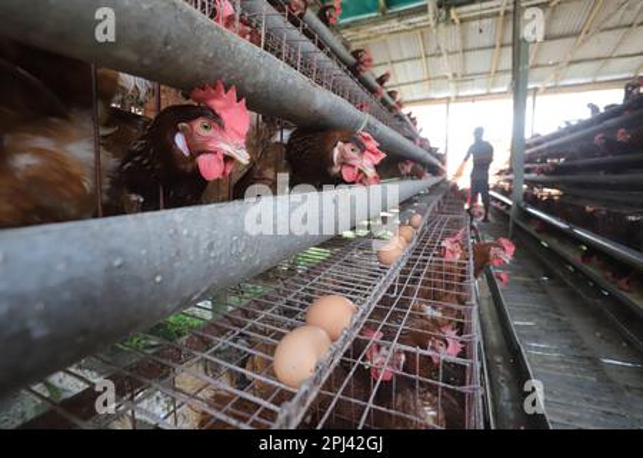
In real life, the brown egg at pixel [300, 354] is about 0.052 metres long.
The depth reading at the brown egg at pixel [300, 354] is 0.306 metres.
